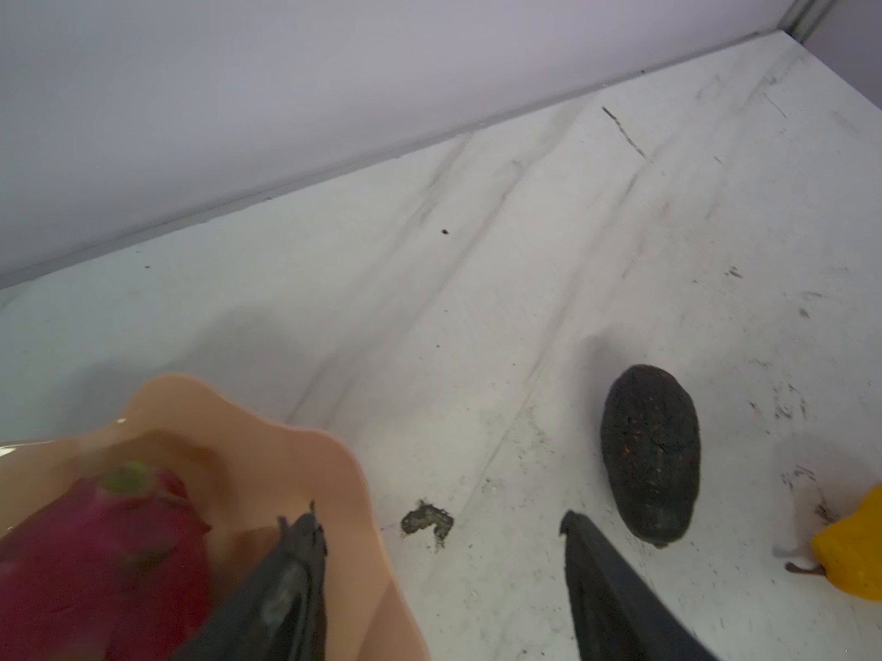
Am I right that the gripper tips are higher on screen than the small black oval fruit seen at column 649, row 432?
no
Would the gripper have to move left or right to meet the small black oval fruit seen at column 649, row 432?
right
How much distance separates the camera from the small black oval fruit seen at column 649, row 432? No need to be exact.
222mm
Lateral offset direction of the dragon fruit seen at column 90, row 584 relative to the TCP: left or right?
left
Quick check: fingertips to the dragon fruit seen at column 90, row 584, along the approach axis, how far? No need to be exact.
23mm
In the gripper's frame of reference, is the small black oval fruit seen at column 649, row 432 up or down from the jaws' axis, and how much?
65mm down
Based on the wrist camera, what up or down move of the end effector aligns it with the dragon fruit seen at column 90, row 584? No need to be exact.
60mm down
